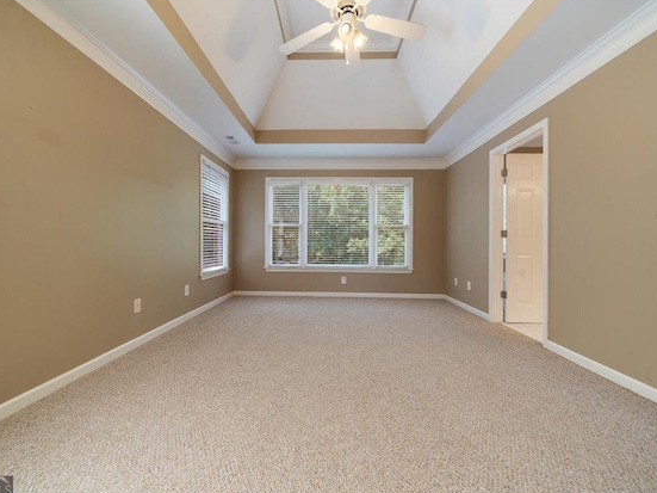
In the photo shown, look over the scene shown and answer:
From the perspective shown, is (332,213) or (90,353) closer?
(90,353)

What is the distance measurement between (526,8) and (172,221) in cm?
350

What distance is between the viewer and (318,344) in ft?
9.03

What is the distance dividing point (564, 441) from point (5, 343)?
9.42 feet

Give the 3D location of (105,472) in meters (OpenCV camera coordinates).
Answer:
(-0.90, 0.91, 1.16)

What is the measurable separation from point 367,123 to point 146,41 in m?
2.84

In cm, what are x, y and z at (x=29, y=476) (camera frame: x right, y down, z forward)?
(-118, 91, 112)

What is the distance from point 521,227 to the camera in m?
3.61

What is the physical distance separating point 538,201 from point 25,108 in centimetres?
468

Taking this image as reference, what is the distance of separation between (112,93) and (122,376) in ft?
7.05

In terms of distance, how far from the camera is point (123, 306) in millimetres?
2419

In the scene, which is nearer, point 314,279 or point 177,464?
point 177,464

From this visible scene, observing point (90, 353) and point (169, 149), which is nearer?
point (90, 353)

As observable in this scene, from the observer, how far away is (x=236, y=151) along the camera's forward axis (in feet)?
15.1

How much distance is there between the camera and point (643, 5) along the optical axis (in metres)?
1.83

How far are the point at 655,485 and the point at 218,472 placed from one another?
1.71 meters

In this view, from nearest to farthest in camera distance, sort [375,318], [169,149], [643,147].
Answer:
[643,147]
[169,149]
[375,318]

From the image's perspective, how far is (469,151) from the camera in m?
4.26

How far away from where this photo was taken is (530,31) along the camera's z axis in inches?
81.1

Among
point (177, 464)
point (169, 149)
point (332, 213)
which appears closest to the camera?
point (177, 464)

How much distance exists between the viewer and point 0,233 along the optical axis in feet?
4.88

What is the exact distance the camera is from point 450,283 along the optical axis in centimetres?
492

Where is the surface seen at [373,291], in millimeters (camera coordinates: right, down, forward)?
(779, 793, 5168)
